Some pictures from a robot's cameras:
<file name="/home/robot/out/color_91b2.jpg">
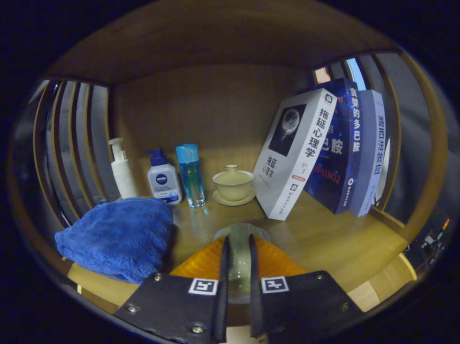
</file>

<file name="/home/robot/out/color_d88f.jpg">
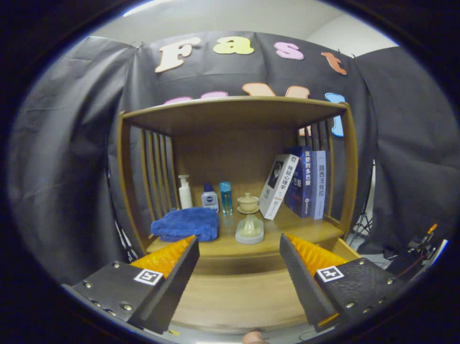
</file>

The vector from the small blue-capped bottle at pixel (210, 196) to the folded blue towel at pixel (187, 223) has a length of 21.3 cm.
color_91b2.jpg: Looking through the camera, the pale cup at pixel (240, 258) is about 11.1 cm away.
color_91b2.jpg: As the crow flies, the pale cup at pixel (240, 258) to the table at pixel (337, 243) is 15.5 cm.
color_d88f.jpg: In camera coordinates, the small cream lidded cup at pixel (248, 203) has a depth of 54.9 cm.
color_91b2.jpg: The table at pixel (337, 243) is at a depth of 16.0 cm.
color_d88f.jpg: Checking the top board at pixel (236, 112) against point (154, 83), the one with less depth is the top board at pixel (236, 112).
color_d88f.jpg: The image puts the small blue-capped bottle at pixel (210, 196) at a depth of 58.4 cm.
